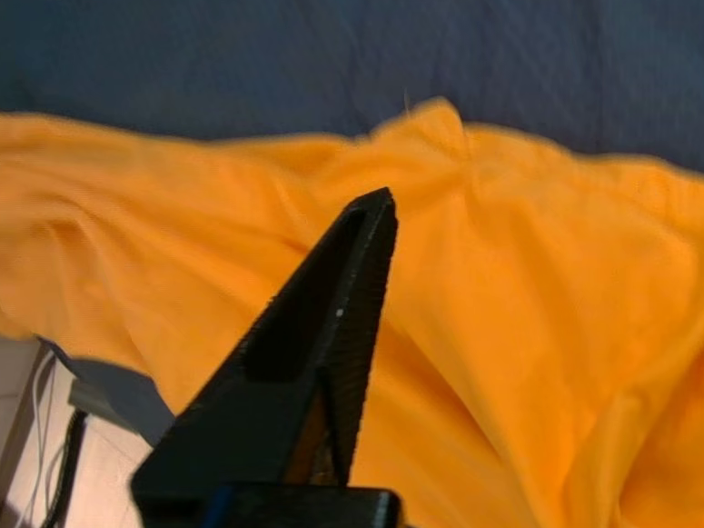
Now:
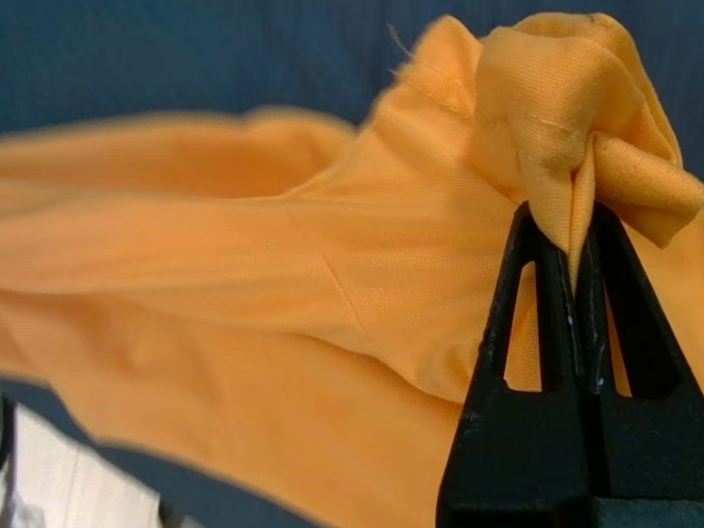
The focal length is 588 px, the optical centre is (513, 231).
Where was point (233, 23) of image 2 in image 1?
[327, 101]
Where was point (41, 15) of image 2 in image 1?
[194, 97]
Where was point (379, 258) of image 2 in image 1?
[409, 260]
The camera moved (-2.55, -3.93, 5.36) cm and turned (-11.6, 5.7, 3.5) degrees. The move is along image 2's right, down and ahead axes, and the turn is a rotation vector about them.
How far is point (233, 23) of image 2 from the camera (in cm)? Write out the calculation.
Same point in image 1: (327, 101)
Lens distortion: small
Without the rotation = (327, 101) rotated by (11.6, -5.7, -3.5) degrees = (232, -25)
Parallax in y = -25 - 23 = -48 px
Pixels from centre = -25 - 231 = -256 px
Depth = (focal length * move down - pixels from centre * move ahead) / parallax = (588 * (-3.93) - (-256) * 5.36) / (-48) = (-2310.84 - (-1372.16)) / (-48) = -938.68 / (-48) = 19.6 cm
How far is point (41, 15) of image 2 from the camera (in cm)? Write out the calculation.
Same point in image 1: (194, 97)
Lens distortion: small
Without the rotation = (194, 97) rotated by (11.6, -5.7, -3.5) degrees = (74, -25)
Parallax in y = -25 - 15 = -40 px
Pixels from centre = -25 - 231 = -256 px
Depth = (focal length * move down - pixels from centre * move ahead) / parallax = (588 * (-3.93) - (-256) * 5.36) / (-40) = (-2310.84 - (-1372.16)) / (-40) = -938.68 / (-40) = 23.5 cm
